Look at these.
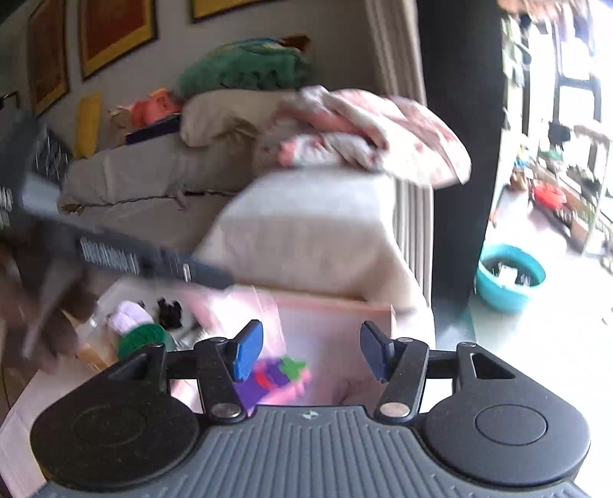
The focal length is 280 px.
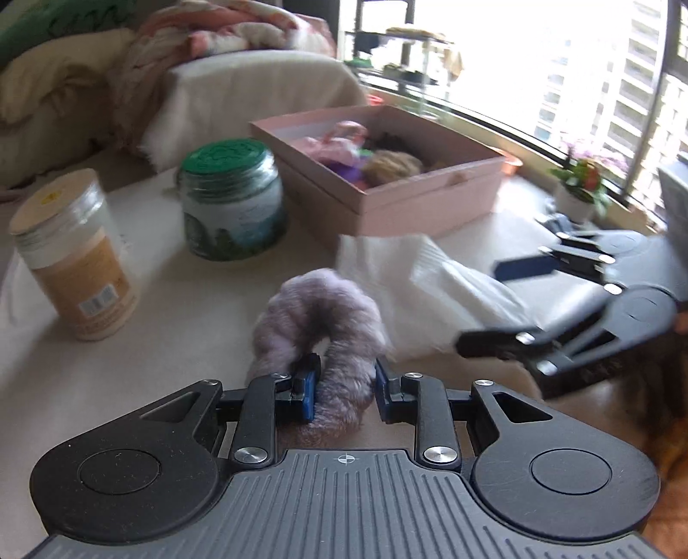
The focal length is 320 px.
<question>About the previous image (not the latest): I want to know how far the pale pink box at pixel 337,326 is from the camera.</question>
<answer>32.6 centimeters</answer>
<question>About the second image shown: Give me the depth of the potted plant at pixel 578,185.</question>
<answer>127.4 centimeters</answer>
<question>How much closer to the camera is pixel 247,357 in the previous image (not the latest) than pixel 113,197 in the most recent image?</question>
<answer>21.1 centimeters</answer>
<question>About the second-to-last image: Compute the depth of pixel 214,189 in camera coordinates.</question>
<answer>103.6 centimeters</answer>
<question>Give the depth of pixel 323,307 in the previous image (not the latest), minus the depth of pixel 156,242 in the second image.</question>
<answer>6.3 centimeters</answer>
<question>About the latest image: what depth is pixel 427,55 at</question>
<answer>161.9 centimeters</answer>
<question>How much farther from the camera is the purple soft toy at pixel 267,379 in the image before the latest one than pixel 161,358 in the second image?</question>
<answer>8.1 centimeters</answer>
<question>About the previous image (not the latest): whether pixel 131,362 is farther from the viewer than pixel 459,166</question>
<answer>no</answer>
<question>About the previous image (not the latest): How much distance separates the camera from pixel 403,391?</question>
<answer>6.2 centimeters</answer>
